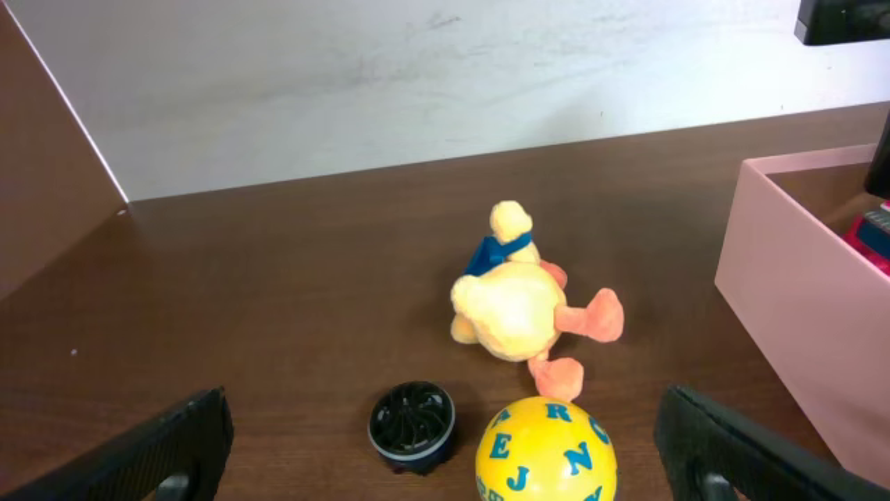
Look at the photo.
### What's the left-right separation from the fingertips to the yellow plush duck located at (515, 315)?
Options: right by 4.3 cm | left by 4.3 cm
right by 4.3 cm

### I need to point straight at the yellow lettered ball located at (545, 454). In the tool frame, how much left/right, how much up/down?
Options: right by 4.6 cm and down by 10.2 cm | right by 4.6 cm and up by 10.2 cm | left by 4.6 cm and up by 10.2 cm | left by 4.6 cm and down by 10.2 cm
right by 4.6 cm and down by 10.2 cm

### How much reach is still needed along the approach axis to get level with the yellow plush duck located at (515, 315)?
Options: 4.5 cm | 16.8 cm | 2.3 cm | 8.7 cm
16.8 cm

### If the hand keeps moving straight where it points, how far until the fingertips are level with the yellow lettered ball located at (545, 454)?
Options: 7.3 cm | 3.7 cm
7.3 cm

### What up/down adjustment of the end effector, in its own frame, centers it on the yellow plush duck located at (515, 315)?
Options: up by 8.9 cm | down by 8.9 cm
down by 8.9 cm

